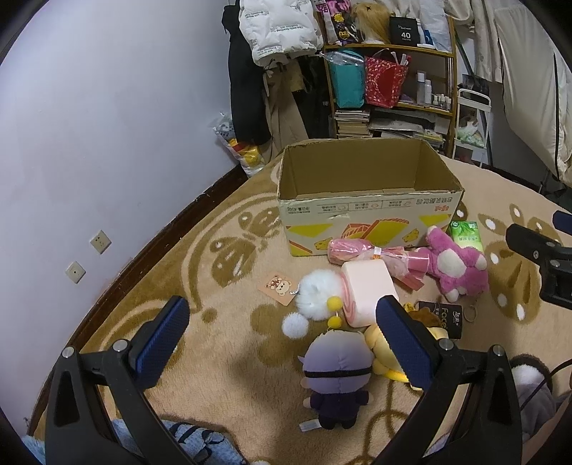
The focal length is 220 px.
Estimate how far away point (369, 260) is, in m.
0.250
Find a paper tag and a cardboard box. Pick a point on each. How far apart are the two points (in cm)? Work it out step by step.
Paper tag: pixel (277, 286), depth ≈ 29.9 cm
Cardboard box: pixel (364, 200), depth ≈ 23.5 cm
Offset across the image ≈ 14.8 cm
Depth offset = 29.9 - 23.5 = 6.4 cm
Distance = sqrt(offset across the image^2 + depth offset^2) = sqrt(14.8^2 + 6.4^2) = 16.1 cm
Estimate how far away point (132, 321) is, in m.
0.294
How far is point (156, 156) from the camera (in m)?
0.932
